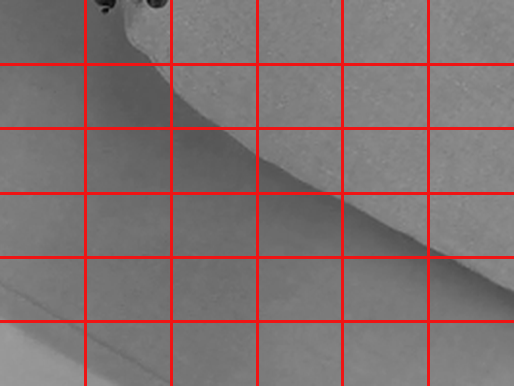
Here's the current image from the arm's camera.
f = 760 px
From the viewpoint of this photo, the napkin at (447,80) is 0.243 m away.
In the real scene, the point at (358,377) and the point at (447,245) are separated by 0.050 m, point to point.
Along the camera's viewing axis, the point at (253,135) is 0.236 m out.
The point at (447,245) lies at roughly 0.246 m from the camera.
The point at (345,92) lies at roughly 0.239 m from the camera.
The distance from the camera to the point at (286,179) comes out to 0.242 m.
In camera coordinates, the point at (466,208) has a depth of 0.247 m.
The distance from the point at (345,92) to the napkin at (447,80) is 0.031 m.
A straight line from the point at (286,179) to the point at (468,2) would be 0.078 m long.
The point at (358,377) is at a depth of 0.253 m.
